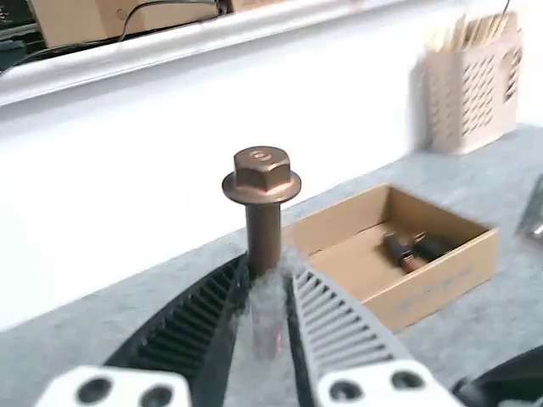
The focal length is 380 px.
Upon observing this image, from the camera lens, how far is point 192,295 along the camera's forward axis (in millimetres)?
110

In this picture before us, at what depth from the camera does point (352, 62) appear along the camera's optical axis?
1.843ft

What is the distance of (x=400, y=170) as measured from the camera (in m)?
0.616

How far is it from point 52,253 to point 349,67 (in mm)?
464

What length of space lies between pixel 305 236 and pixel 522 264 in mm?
215

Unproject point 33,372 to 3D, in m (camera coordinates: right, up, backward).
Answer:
(-0.231, -0.165, -0.370)

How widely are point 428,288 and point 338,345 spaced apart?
0.880ft

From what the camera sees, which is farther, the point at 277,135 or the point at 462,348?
the point at 277,135

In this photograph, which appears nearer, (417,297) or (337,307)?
(337,307)

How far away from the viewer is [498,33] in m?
0.599

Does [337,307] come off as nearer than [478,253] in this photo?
Yes

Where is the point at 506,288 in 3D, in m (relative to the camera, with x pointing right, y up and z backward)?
(0.212, -0.078, -0.348)

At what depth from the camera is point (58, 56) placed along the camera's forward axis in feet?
1.248

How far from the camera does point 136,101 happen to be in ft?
1.448

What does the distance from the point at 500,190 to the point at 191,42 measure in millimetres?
423

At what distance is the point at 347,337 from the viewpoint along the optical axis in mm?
90

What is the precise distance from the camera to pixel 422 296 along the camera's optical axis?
1.066 ft

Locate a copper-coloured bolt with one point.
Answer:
(262,212)
